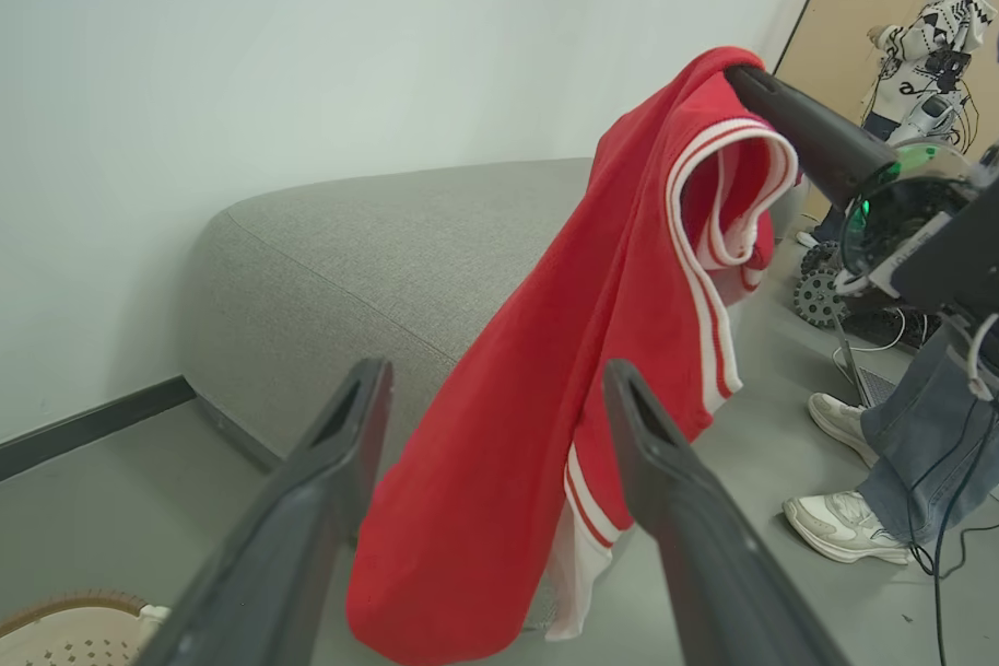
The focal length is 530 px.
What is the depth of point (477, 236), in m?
0.623
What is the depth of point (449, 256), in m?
0.562
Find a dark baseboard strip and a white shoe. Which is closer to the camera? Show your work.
Dark baseboard strip: at (68, 434), depth ≈ 61.7 cm
White shoe: at (835, 522), depth ≈ 84.2 cm
Compare the depths: 61.7 < 84.2
Answer: dark baseboard strip
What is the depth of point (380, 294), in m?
0.497
